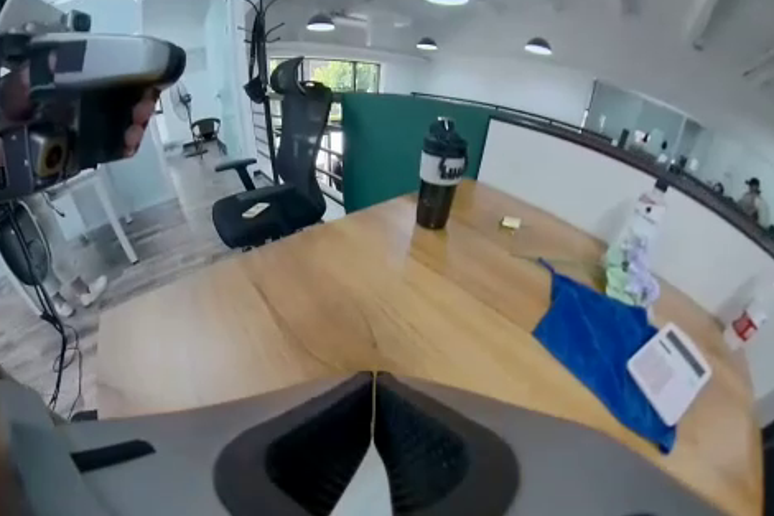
width of the black tumbler at column 440, row 178? In centimeters, please.

7.9cm

Looking at this picture, how long is the black tumbler at column 440, row 178? In centimeters, please.

21.8cm

For this image, determine the depth of the black tumbler at column 440, row 178. In centimeters, please.

43.4cm

Depth estimate for the blue cloth at column 593, row 340, please. In centimeters, please.

27.3cm

